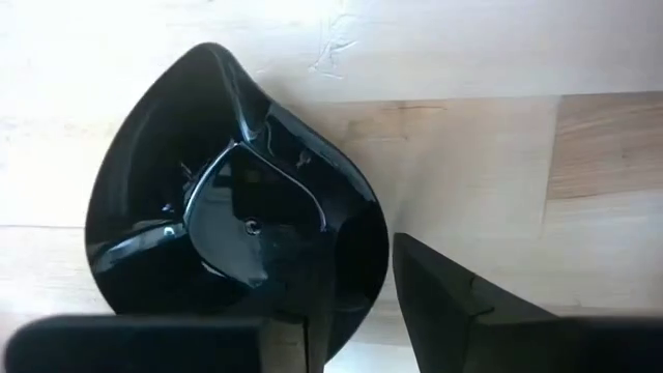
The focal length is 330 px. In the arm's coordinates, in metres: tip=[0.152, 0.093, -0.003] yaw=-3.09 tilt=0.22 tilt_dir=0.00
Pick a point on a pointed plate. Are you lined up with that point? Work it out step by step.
Pointed plate: at (207, 207)
Going straight down, the gripper lands at: (363, 243)
Gap right in the image ≈ -0.041 m
Gap up in the image ≈ 0.018 m
Image right, in the arm's axes = (cos(yaw), sin(yaw)) = (cos(-3.09), sin(-3.09)) = (-0.999, -0.052)
Image up, in the arm's axes = (-sin(yaw), cos(yaw)) = (0.052, -0.999)
Move = gap right · image right + gap up · image up = -0.041 · (-0.999, -0.052) + 0.018 · (0.052, -0.999) = (0.042, -0.016) m
Goal = tip + move = (0.152, 0.093) + (0.042, -0.016) = (0.194, 0.077) m
Distance to move = √(0.042² + (-0.016)²) = 0.045 m
Lined up (within 0.02 m)? 0.045 ≥ 0.02, so no
